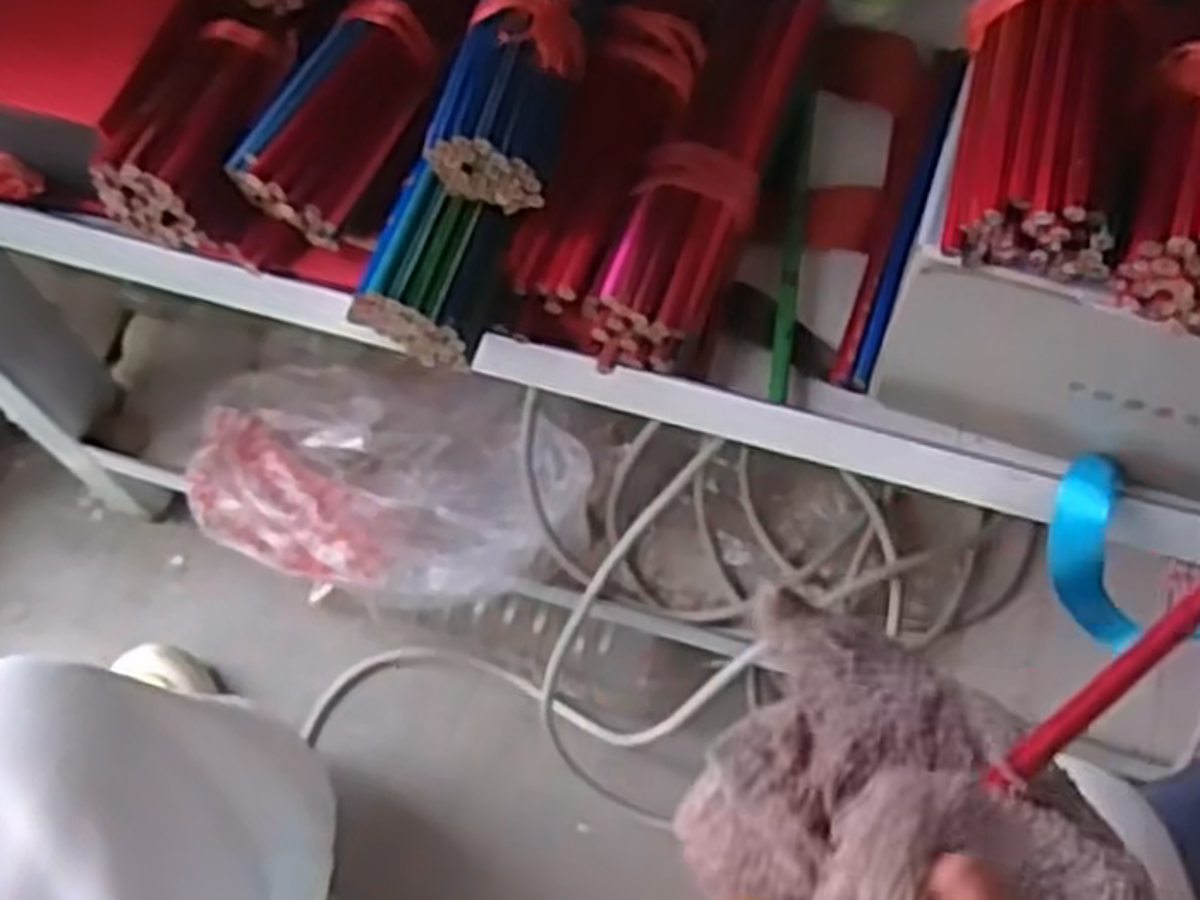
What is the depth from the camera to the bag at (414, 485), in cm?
82.9
